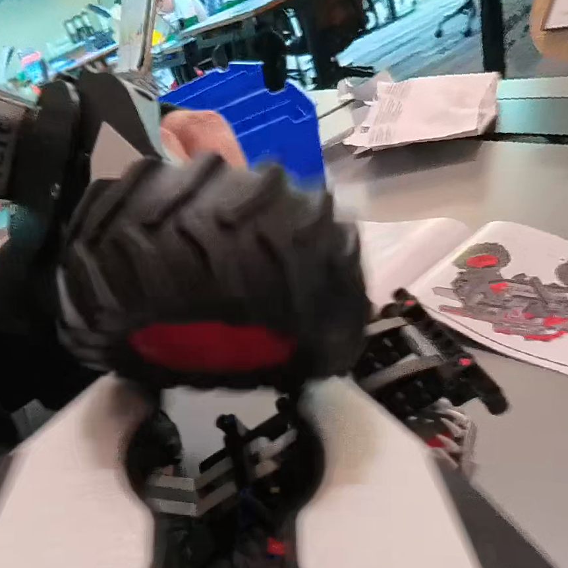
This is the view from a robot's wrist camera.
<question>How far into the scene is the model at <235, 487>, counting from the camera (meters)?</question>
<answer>0.212</answer>
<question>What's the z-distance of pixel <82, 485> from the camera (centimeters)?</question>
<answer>7.8</answer>
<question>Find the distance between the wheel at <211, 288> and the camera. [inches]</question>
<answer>3.5</answer>
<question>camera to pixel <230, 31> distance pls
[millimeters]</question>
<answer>3816</answer>
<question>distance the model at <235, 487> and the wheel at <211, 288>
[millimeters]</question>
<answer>149</answer>
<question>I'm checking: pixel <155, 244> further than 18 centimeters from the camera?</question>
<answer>no</answer>
